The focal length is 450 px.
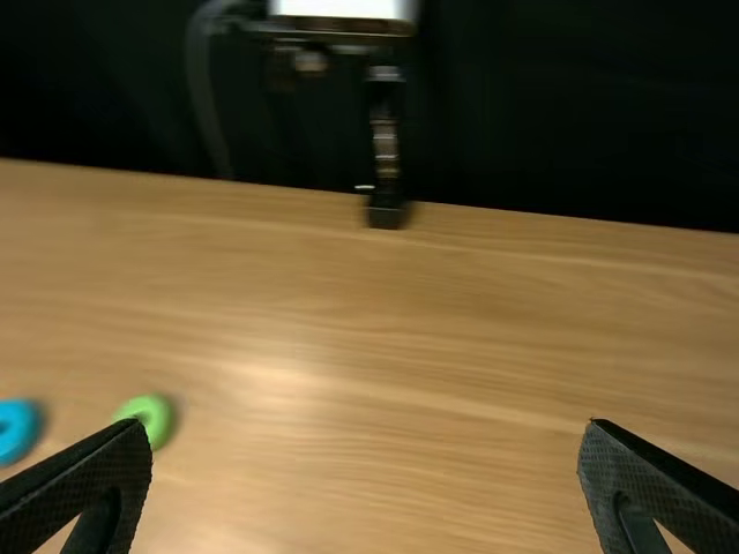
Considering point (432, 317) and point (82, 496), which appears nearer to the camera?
point (82, 496)

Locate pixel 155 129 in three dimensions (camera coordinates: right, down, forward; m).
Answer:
(-0.307, -0.222, 0.660)

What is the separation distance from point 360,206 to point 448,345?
0.668 ft

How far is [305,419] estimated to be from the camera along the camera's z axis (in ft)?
1.34

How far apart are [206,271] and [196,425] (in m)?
0.17

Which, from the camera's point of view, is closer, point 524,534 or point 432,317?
point 524,534

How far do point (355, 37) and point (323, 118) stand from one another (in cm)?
24.7

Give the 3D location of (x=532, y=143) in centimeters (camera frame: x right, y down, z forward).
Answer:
(21.9, -17.4, 57.2)

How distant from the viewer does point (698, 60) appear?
432mm

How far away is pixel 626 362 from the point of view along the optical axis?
0.40 m

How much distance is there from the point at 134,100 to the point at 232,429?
0.49 meters

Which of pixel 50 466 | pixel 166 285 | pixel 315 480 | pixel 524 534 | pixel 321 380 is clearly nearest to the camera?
pixel 50 466

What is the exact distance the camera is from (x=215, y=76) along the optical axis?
1.868 feet

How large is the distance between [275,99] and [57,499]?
0.58 meters

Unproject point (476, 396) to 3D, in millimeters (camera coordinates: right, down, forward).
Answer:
(103, 106, 403)

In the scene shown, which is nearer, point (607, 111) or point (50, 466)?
point (50, 466)

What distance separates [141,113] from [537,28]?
532 mm

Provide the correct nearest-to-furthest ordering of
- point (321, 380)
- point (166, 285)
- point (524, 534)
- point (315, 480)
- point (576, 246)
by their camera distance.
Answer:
1. point (524, 534)
2. point (315, 480)
3. point (321, 380)
4. point (576, 246)
5. point (166, 285)

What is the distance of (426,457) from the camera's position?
0.38 metres

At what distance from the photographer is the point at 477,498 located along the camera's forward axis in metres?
0.36

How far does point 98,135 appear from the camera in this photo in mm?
704

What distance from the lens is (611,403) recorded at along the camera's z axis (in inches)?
15.20

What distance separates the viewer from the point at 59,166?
645 mm
